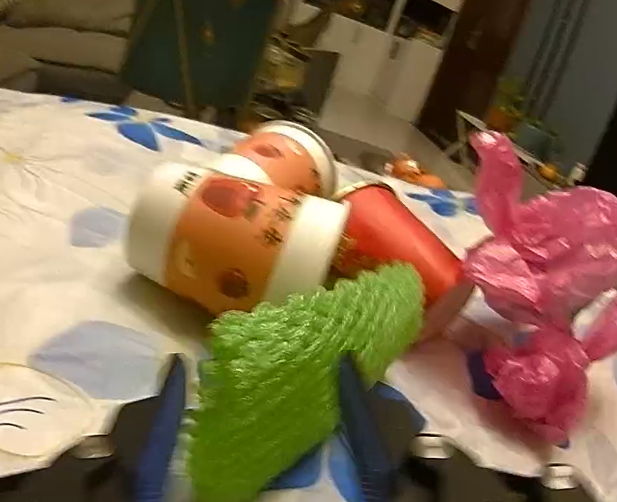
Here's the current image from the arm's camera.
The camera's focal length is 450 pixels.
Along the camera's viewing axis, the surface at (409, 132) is 3619 mm out.
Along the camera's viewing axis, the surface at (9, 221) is 169 mm out.
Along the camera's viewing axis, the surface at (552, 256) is 200 mm out.
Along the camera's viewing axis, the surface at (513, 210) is 215 mm out.
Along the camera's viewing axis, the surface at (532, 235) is 210 mm out.
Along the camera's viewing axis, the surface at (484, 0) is 3312 mm out.
